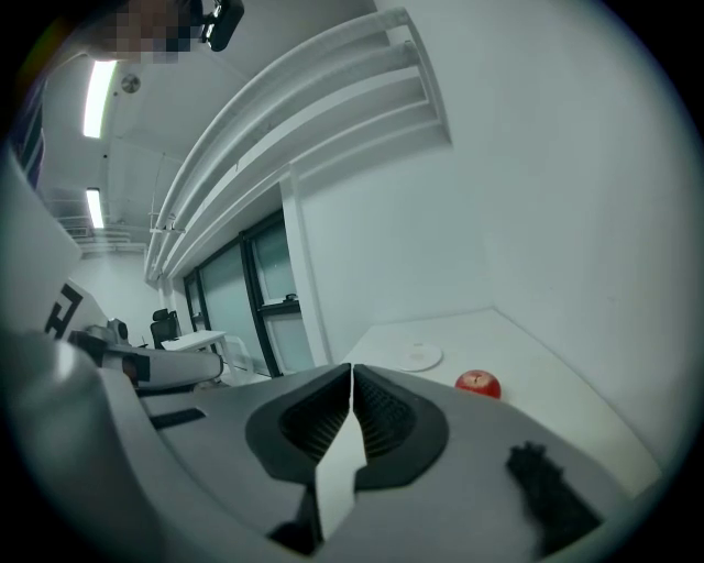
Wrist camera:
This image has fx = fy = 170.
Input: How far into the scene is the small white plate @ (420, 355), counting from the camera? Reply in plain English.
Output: Roughly 17.8 inches from the viewpoint.
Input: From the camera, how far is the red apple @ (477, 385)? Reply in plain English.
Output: 8.0 inches, roughly.
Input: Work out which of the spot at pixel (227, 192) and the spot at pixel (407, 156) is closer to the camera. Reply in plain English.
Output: Looks like the spot at pixel (407, 156).
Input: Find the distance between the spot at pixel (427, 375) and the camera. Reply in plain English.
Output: Roughly 14.3 inches from the viewpoint.
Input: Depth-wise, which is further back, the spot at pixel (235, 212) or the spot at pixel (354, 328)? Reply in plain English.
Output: That's the spot at pixel (235, 212).
